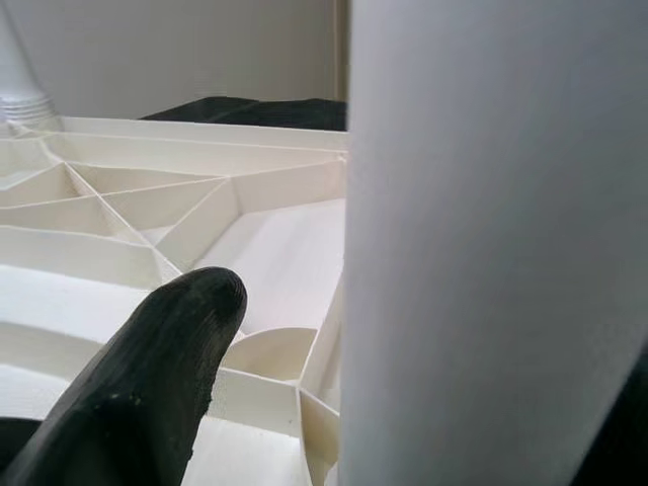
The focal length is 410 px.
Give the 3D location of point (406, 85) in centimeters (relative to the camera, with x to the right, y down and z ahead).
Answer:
(0.8, -1.5, 4.0)

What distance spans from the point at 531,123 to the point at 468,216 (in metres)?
0.01

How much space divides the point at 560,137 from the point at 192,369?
0.06 meters

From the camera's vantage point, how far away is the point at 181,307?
0.239ft

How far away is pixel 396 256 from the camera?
4.9cm

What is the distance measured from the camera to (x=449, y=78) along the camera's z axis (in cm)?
3.9

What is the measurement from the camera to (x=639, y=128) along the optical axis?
37mm

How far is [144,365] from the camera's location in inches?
2.40

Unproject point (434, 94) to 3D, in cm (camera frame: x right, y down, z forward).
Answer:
(1.1, -1.4, 4.0)

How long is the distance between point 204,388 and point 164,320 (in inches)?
0.61

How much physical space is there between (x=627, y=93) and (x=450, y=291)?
2.5cm

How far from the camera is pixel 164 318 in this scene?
69mm

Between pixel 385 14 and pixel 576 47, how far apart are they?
17 millimetres

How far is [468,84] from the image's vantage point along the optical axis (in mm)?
39

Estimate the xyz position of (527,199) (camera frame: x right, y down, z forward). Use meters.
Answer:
(0.021, -0.004, 0.041)

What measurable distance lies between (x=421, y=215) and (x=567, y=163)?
1.5cm

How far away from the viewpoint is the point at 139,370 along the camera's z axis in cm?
6.0

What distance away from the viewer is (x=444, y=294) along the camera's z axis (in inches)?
1.86
